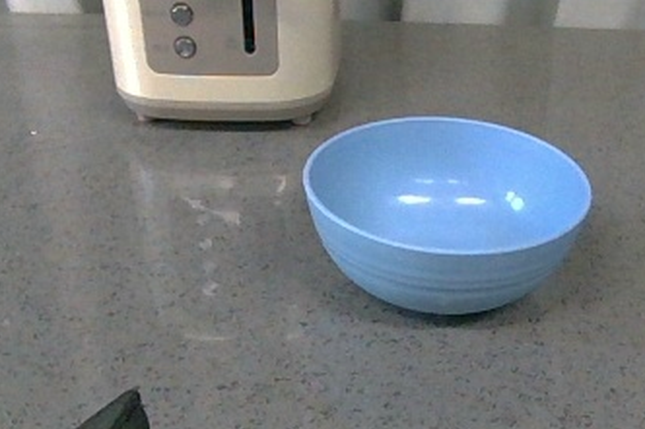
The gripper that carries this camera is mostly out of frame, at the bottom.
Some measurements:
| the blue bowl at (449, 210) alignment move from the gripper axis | right by 2.3 cm, down by 12.0 cm |
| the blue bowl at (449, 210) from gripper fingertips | 32.5 cm |
